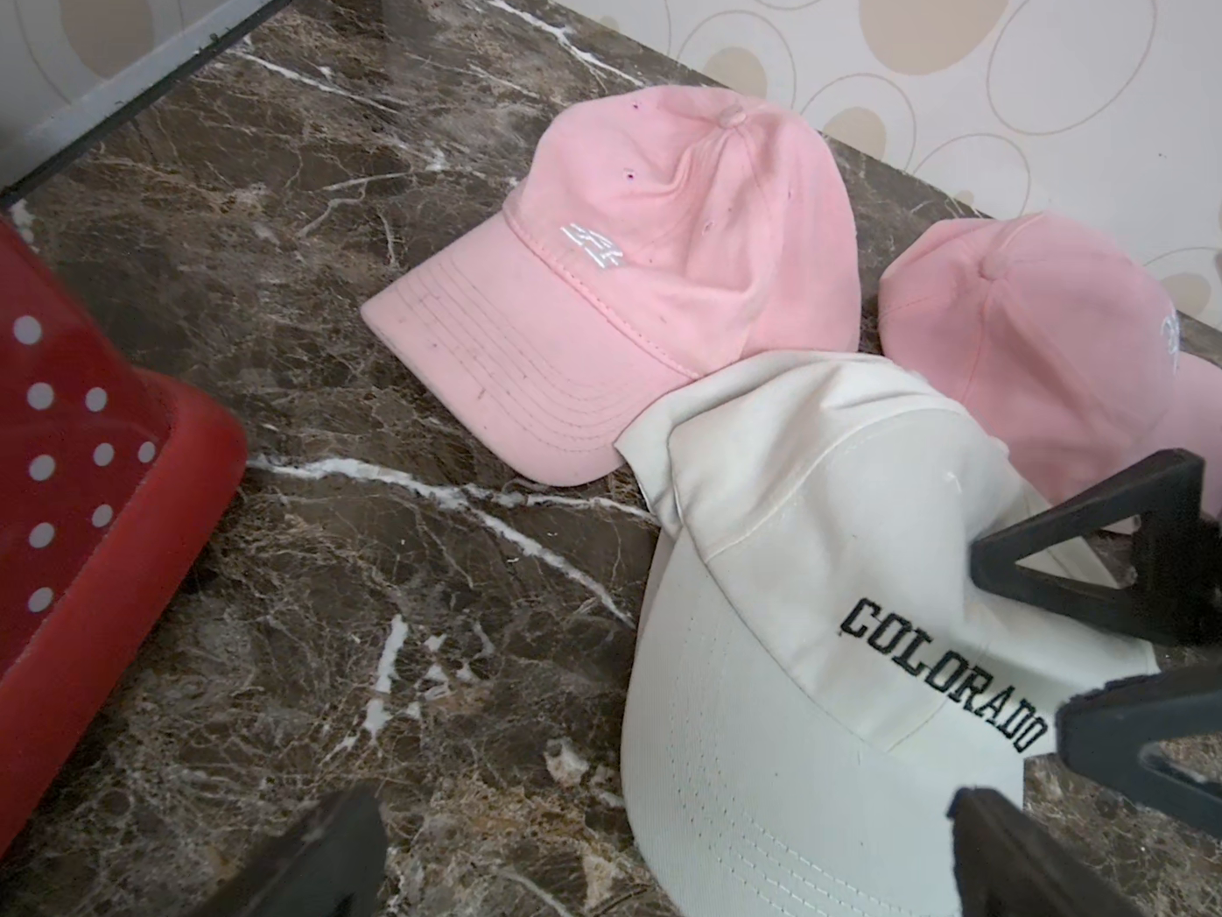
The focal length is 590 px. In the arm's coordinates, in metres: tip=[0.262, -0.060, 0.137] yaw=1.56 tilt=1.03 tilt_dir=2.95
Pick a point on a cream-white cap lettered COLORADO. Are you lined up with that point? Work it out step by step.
Cream-white cap lettered COLORADO: pixel (840, 687)
Spot straight below the gripper: (552, 836)
Gap right in the picture ~ 0.089 m
Gap up in the picture ~ 0.042 m
Picture right, in the arm's axes = (cos(yaw), sin(yaw)) = (cos(1.56), sin(1.56)) = (0.011, 1.000)
Picture up, in the arm's axes = (-sin(yaw), cos(yaw)) = (-1.000, 0.011)
Move = gap right * picture right + gap up * picture up = 0.089 * (0.011, 1.000) + 0.042 * (-1.000, 0.011) = (-0.041, 0.089) m
New position = tip + move = (0.262, -0.060) + (-0.041, 0.089) = (0.221, 0.029) m
Distance to move = sqrt((-0.041)**2 + 0.089**2) = 0.098 m
Lined up (within 0.02 m)? 0.098 >= 0.02, so no
